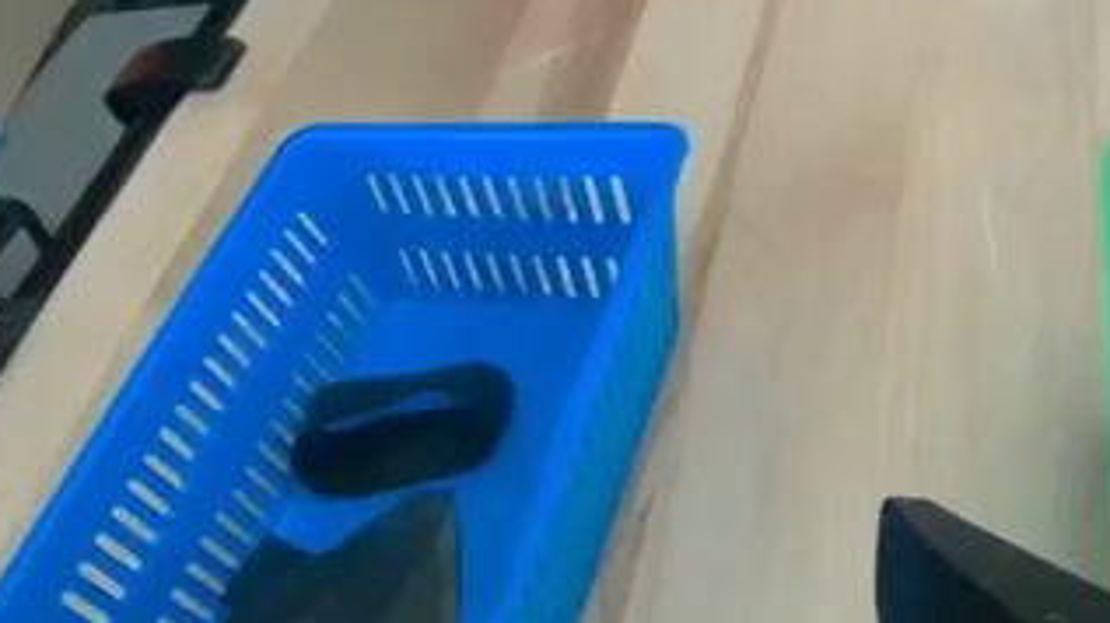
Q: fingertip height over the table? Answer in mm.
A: Approx. 127 mm.
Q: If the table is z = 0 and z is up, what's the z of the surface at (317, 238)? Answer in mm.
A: Approx. 36 mm.
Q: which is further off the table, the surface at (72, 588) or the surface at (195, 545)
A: The surface at (72, 588).
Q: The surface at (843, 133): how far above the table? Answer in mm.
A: Approx. 0 mm.
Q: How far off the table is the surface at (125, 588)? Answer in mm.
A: Approx. 32 mm.
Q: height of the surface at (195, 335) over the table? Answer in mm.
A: Approx. 51 mm.
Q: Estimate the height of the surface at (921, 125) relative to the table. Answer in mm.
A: Approx. 0 mm.
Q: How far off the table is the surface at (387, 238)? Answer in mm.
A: Approx. 25 mm.
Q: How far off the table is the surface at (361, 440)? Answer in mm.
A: Approx. 15 mm.
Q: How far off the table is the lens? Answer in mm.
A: Approx. 222 mm.
